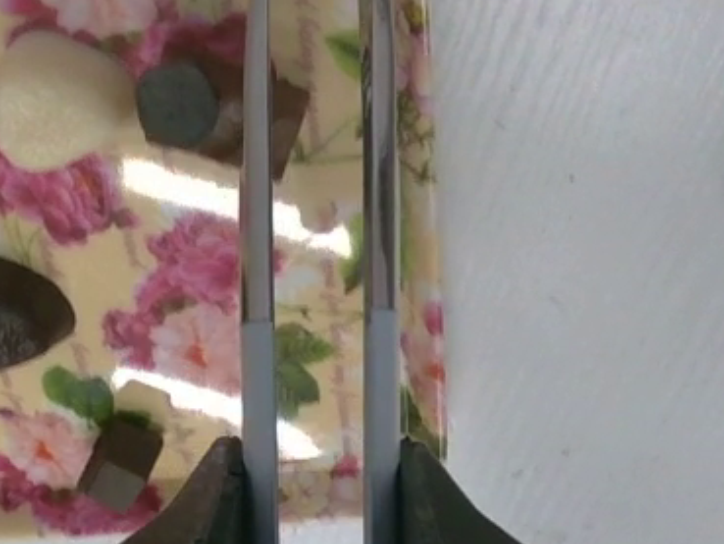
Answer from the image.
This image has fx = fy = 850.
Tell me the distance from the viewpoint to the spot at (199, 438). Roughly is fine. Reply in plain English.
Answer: The spot at (199, 438) sits about 26 centimetres away.
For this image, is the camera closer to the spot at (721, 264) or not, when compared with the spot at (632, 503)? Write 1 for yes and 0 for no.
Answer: 1
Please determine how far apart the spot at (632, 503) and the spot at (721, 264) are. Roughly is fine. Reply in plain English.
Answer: approx 9 centimetres
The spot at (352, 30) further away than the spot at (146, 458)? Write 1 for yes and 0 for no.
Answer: 0
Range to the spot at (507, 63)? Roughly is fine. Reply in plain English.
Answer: It's roughly 21 centimetres from the lens.
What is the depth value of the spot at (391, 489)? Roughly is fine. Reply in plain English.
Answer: Estimated at 12 centimetres.
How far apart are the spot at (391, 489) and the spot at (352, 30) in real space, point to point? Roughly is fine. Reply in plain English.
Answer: About 12 centimetres.
